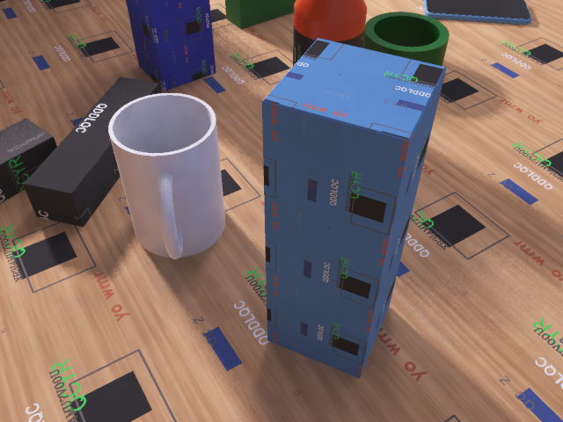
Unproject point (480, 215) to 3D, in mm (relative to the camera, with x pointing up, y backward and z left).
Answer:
(-4, -502, -179)

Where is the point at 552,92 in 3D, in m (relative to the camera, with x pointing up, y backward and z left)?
(0.137, -0.645, -0.314)

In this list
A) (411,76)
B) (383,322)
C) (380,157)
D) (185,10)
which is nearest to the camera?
(380,157)

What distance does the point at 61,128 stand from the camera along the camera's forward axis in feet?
1.941

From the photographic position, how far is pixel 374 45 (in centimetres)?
63.3

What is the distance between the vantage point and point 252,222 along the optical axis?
495 millimetres

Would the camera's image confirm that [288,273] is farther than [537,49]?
No

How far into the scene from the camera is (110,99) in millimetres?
559

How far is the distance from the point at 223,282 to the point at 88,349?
4.37 inches

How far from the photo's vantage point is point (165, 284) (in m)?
0.446

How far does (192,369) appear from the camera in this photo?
0.393m

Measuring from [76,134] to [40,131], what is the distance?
0.125 feet

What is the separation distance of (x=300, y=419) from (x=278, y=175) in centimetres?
17.4

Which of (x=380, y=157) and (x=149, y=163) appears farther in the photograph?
(x=149, y=163)

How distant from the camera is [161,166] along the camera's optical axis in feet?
1.299

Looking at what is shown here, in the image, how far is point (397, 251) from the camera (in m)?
0.350

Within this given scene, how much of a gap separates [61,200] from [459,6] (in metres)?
0.606
